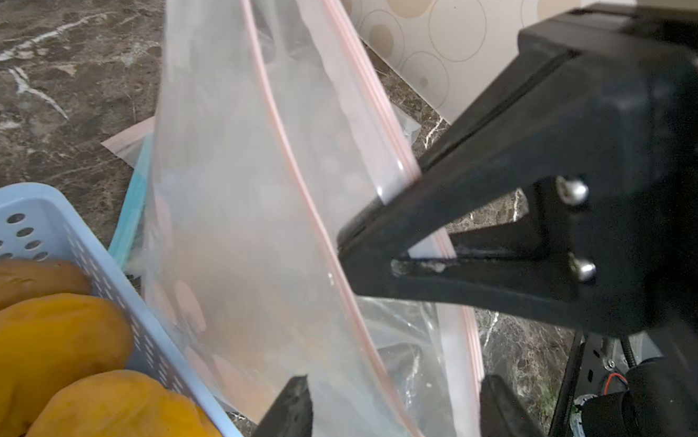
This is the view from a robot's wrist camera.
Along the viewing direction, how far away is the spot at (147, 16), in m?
Approx. 0.457 m.
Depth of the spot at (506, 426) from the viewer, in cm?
Approx. 7.3 cm.
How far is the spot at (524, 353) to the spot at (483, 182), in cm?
Approx. 40.0 cm.
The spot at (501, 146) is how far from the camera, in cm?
Approx. 7.3 cm.
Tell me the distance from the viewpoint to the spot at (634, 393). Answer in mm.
Approx. 303 mm.
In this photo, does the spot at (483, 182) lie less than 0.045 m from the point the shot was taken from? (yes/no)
No.
